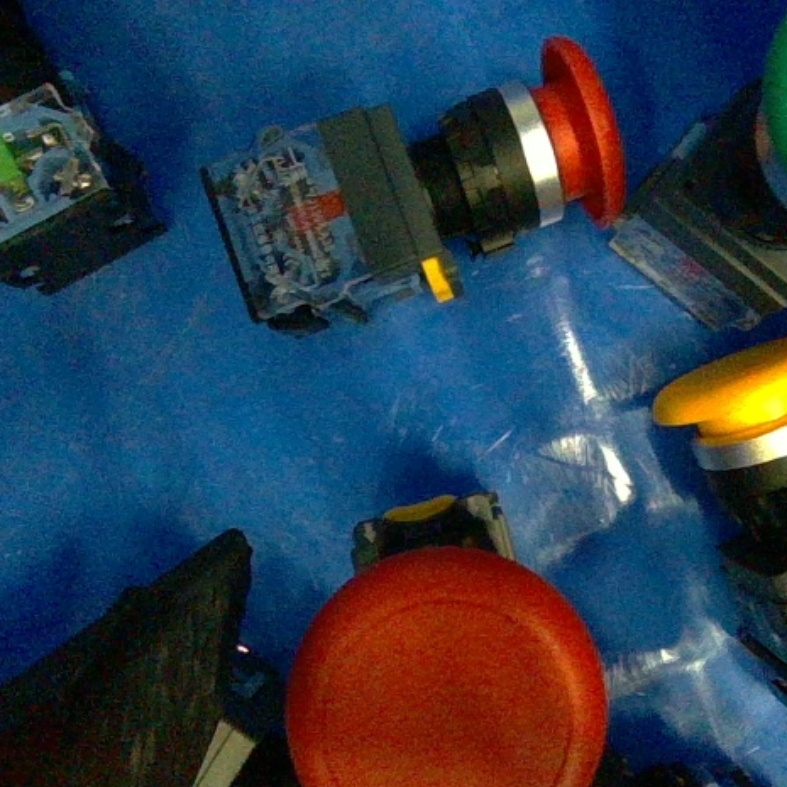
Cam view up-or-down from the gripper axis for the yellow button at (757, 390):
Up
the red cap at (449, 677) from gripper fingertips:
1.2 inches
the yellow button at (757, 390) lateral offset from jaws:
Right 1.7 inches
fingertips to the yellow button at (757, 390) along approach axis:
1.1 inches
